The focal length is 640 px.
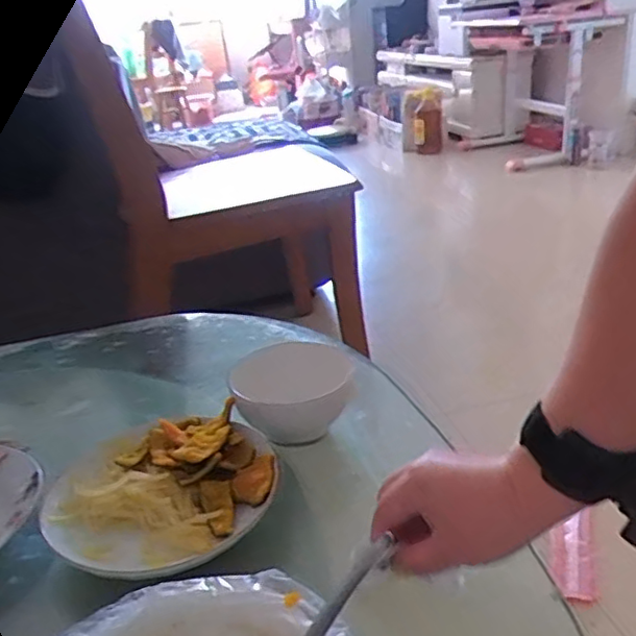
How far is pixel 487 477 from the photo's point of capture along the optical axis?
385 mm

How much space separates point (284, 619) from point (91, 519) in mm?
205

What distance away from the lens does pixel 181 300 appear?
5.266 ft

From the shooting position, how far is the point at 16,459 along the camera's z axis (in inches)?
20.87

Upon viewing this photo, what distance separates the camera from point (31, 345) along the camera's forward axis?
2.501 feet

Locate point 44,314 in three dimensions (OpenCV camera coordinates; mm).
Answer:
(-617, -8, 1454)

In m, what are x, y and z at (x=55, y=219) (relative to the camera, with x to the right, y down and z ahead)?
(-0.497, -0.187, 1.223)

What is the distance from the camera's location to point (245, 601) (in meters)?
0.343

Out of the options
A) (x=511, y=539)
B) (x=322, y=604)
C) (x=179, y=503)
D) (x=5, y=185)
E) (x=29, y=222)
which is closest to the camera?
(x=322, y=604)

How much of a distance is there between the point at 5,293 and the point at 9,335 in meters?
0.134

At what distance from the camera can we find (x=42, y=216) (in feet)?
3.960

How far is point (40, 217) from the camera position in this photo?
1.203 m

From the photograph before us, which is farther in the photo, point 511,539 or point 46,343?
point 46,343

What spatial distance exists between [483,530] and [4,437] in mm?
476

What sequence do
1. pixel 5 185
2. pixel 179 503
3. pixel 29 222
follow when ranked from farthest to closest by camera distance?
pixel 29 222, pixel 5 185, pixel 179 503

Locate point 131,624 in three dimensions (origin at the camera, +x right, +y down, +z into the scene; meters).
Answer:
(-0.095, 0.157, 0.330)

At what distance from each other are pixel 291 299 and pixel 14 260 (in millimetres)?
697

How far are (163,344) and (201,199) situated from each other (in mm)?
772

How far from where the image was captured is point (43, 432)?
0.648 metres

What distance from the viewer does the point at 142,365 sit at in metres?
0.722

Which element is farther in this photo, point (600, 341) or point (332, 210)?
point (332, 210)

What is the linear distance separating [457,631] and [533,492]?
0.504 metres

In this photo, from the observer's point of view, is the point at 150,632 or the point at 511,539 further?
the point at 511,539
